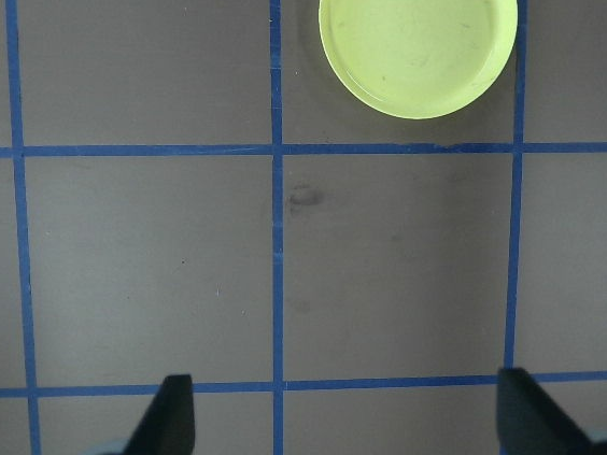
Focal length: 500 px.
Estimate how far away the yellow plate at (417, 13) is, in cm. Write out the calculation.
Physical size ~ 18.4 cm
Edges: (320, 28), (516, 28)
Size in pixels = 516 - 320 = 196 px
Depth = focal length * physical size / size in pixels = 500 * 18.4 / 196 = 46.9 cm
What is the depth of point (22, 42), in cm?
46.0
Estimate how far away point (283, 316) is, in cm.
50.2
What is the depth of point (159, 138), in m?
0.476
